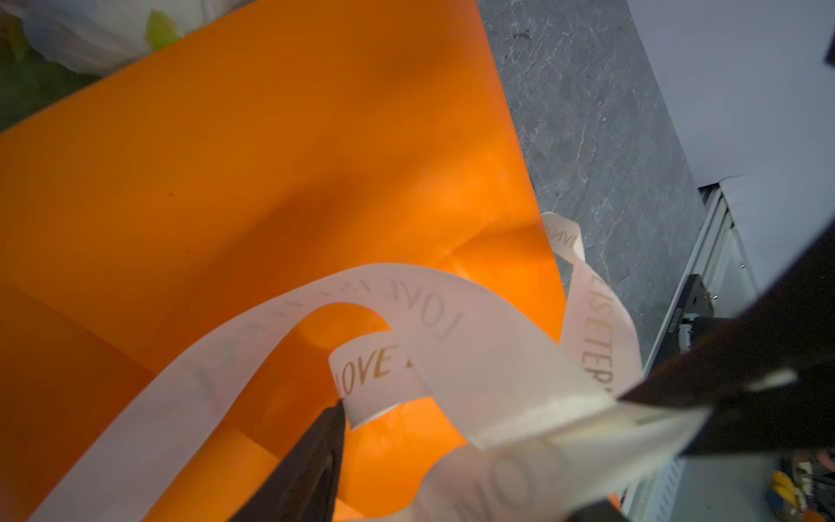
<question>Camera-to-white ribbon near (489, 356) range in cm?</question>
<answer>6.6cm</answer>
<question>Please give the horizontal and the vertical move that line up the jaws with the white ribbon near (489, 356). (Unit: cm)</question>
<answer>1.6cm right; 3.9cm up</answer>
